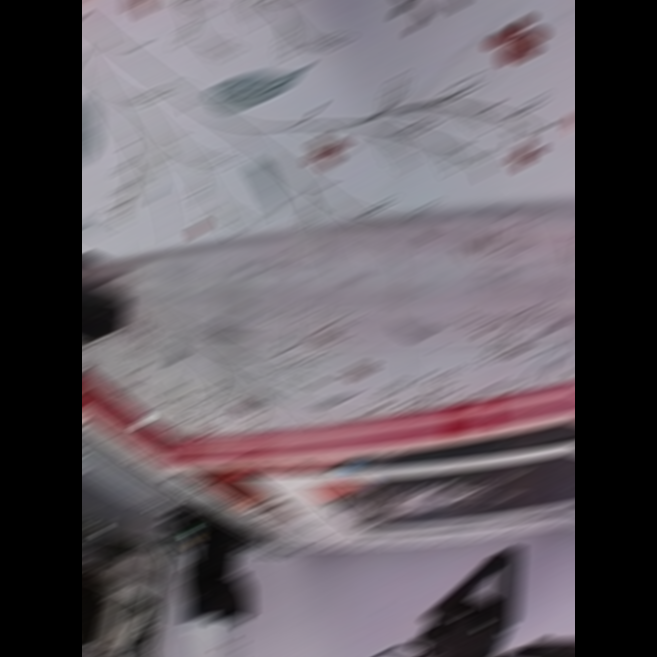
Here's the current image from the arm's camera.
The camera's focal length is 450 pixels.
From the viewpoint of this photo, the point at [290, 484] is 43.1 cm away.
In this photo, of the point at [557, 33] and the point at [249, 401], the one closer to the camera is the point at [557, 33].
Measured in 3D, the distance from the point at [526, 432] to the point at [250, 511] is 35.2 cm.
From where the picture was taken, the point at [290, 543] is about 69.7 cm away.
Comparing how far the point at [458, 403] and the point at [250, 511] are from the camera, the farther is the point at [250, 511].
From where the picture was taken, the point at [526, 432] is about 31.9 cm away.
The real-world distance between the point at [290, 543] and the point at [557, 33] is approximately 75.1 cm.
